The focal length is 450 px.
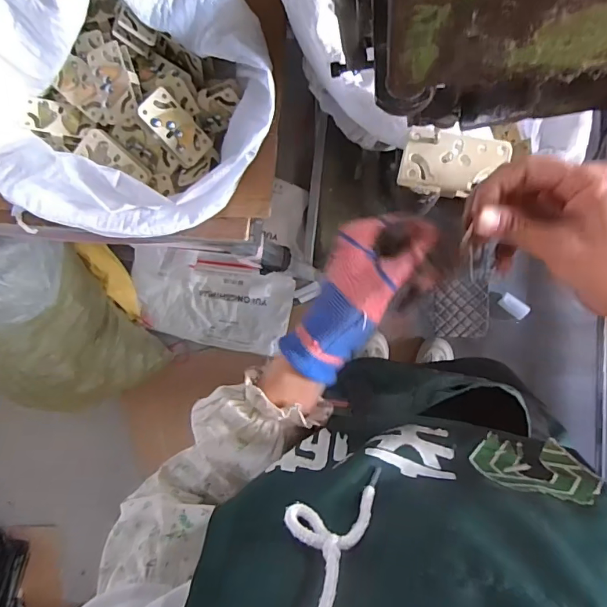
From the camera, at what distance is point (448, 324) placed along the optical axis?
1234 mm

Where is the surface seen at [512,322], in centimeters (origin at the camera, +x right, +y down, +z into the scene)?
(59.3, 5.4, 129.2)

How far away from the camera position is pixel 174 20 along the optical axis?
0.48 m

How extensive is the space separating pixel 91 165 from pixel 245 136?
159 mm

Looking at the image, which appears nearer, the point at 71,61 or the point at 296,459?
the point at 296,459

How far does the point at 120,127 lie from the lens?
1.715 feet

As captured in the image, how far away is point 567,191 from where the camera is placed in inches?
10.95

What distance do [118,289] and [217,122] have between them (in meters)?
1.03

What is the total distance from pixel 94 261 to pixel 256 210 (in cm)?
90.2

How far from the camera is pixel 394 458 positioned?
0.30 metres

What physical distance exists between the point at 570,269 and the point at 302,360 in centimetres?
18.2

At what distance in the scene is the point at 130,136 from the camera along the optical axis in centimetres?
53.3

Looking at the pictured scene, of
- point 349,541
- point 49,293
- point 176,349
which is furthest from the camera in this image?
point 176,349

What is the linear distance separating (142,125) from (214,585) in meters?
0.46

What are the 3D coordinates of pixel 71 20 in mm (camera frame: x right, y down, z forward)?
(-232, -284, 456)

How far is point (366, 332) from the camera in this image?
316mm

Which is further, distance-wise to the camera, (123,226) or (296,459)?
(123,226)

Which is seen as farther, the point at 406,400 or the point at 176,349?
the point at 176,349

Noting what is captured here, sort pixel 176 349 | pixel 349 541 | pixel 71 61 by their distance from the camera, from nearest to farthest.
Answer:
pixel 349 541, pixel 71 61, pixel 176 349

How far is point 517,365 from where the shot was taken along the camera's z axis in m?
1.30

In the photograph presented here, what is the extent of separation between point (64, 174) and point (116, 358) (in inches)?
38.07

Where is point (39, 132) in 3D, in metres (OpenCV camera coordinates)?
(-0.300, -0.194, 0.517)

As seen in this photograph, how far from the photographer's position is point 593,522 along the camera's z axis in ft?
0.81
